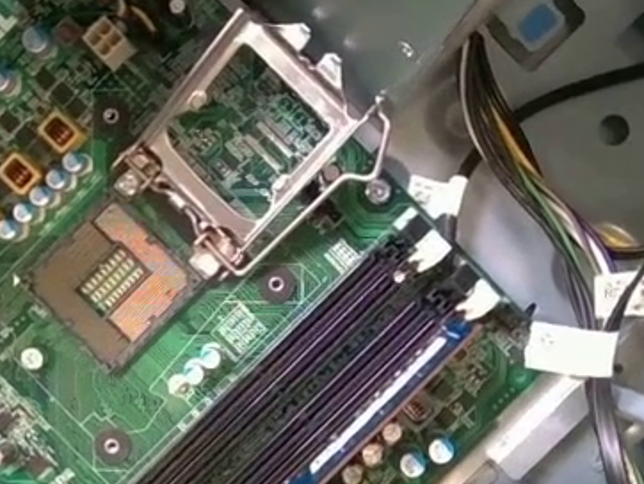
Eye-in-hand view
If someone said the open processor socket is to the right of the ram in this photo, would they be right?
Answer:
No
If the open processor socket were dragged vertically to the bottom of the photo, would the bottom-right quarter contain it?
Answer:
No
